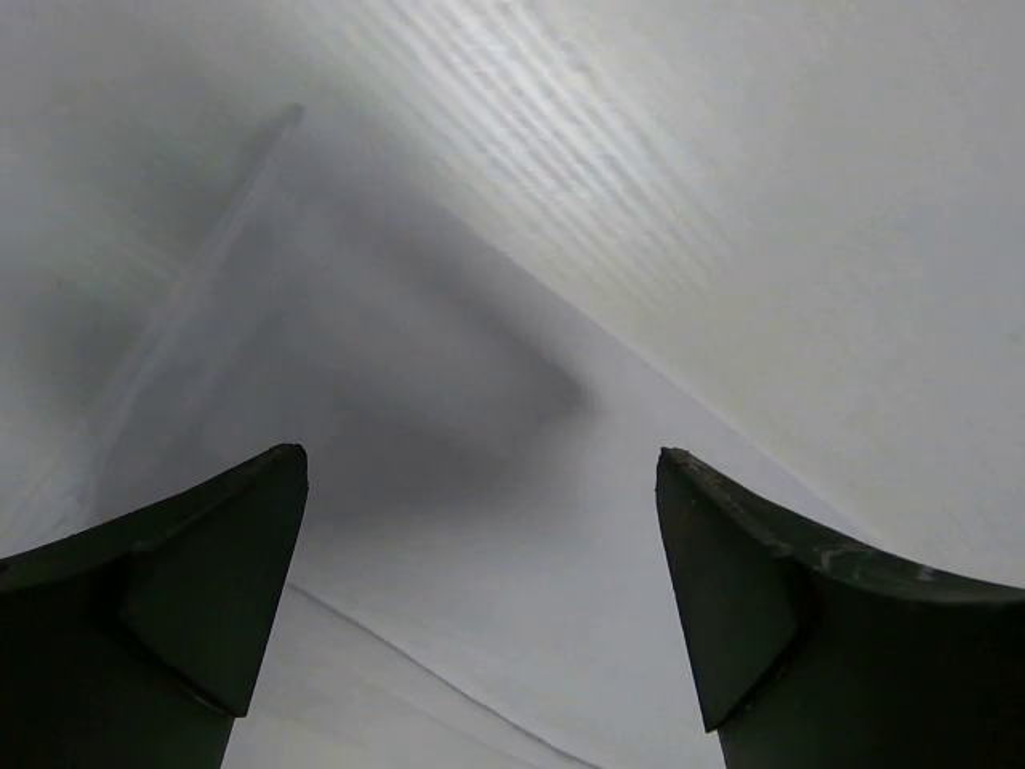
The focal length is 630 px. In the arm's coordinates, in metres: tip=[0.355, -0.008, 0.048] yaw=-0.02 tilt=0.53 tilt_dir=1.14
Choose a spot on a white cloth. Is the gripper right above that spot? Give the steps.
White cloth: pixel (481, 609)
Spot straight below the gripper: (453, 397)
Gap right in the image ≈ 0.008 m
Gap up in the image ≈ -0.083 m
Image right, in the arm's axes = (cos(yaw), sin(yaw)) = (cos(-0.02), sin(-0.02)) = (1.000, -0.020)
Image up, in the arm's axes = (-sin(yaw), cos(yaw)) = (0.020, 1.000)
Move = gap right × image right + gap up × image up = 0.008 × (1.000, -0.020) + (-0.083) × (0.020, 1.000) = (0.006, -0.083) m
Target = tip + move = (0.355, -0.008) + (0.006, -0.083) = (0.361, -0.091) m
Length of the move = √(0.006² + (-0.083)²) = 0.083 m
Lined up (within 0.02 m)? 0.083 ≥ 0.02, so no
